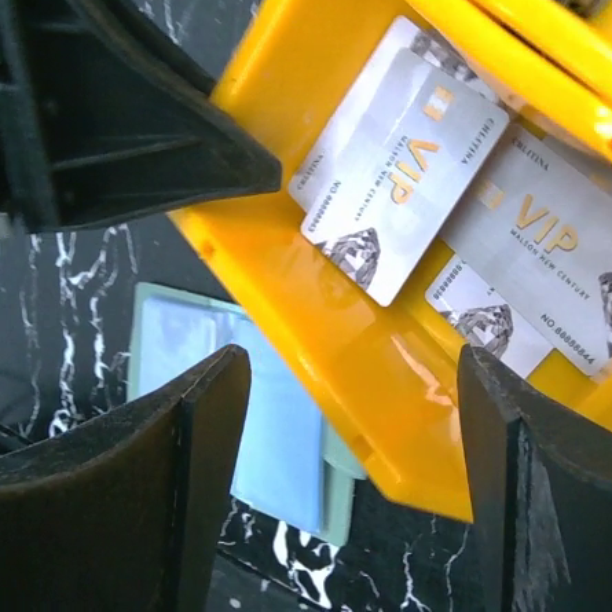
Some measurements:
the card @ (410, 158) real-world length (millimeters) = 82
